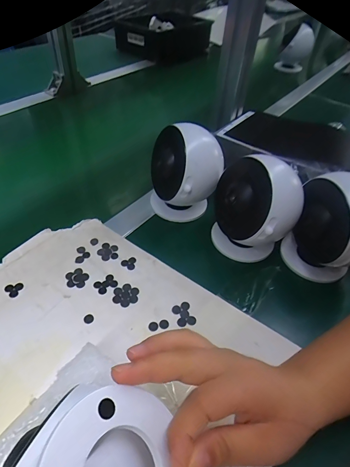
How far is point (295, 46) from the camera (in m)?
0.98
